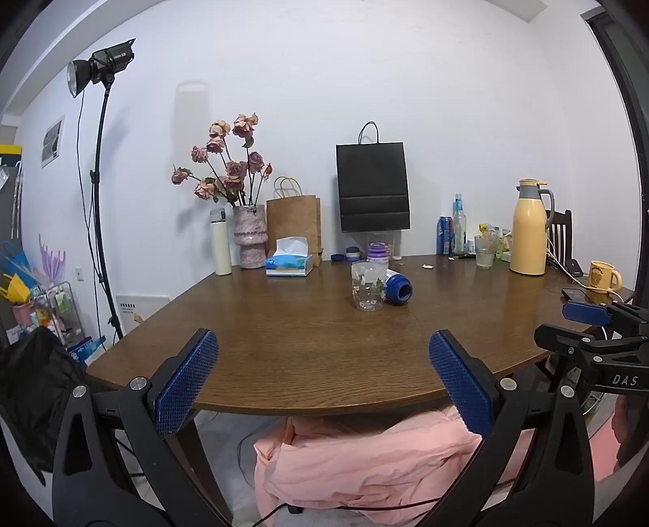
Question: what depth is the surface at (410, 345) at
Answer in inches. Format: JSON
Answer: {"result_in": 13.9}

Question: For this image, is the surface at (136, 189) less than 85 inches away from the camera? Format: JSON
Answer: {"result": true}

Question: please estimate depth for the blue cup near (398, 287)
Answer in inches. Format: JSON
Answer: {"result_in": 19.4}

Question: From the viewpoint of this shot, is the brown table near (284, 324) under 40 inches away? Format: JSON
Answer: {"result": true}

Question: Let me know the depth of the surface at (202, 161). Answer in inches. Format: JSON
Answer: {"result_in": 30.9}

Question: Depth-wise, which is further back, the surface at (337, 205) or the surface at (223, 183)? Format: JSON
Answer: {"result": "surface at (337, 205)"}

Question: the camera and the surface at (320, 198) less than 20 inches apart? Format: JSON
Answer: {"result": false}

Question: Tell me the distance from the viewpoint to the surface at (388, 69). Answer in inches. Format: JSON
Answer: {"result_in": 33.8}

